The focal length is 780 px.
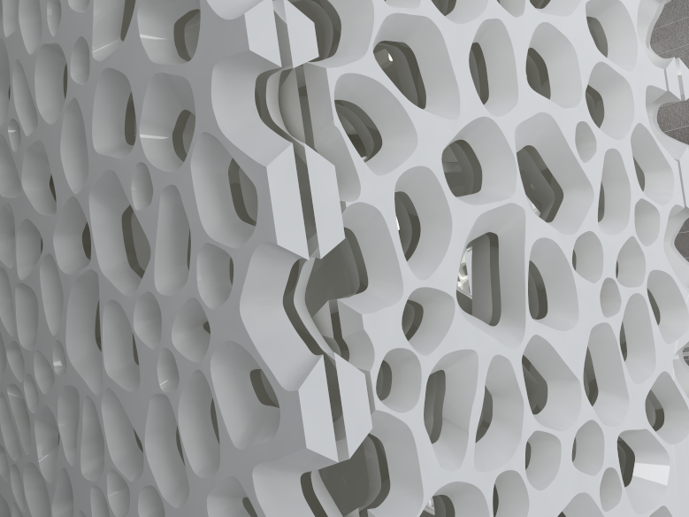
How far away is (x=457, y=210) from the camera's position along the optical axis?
128cm

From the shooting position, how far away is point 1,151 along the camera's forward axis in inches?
74.5

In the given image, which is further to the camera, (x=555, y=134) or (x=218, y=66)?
(x=555, y=134)

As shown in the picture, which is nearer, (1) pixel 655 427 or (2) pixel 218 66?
(2) pixel 218 66

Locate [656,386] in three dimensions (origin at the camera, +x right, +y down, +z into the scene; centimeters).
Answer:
(66, 27, 168)

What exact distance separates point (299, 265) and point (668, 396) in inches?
37.2

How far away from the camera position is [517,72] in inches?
56.4

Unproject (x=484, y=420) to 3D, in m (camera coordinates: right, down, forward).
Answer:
(0.26, 0.30, 1.44)

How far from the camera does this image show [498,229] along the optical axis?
141cm

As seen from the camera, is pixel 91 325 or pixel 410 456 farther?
pixel 91 325

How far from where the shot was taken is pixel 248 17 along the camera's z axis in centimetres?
106

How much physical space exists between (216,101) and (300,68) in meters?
0.15

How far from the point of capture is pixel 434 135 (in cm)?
127

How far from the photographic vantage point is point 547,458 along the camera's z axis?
1.39 meters

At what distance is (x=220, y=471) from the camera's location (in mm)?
1205

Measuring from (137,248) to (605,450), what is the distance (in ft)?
3.17

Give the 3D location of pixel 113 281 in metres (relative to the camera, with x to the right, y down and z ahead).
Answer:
(-0.43, 0.04, 1.44)

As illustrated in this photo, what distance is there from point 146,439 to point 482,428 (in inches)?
24.0

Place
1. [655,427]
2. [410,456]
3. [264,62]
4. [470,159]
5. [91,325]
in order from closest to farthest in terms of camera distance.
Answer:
[264,62], [410,456], [470,159], [91,325], [655,427]

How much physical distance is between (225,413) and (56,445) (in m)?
0.88

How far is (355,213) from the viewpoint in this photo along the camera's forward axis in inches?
45.9

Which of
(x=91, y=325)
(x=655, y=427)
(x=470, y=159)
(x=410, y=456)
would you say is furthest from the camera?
(x=655, y=427)

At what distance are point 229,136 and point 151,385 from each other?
496 mm
